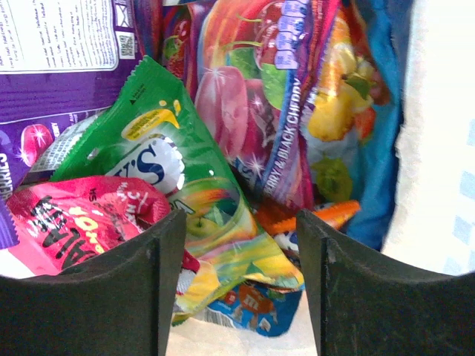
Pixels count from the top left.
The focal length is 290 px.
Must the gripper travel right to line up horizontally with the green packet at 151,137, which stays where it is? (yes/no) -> No.
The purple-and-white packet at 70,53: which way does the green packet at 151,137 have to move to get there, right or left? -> Left.
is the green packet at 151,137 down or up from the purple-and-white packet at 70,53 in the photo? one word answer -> Down.
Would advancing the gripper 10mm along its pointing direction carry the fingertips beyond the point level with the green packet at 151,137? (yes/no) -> No.
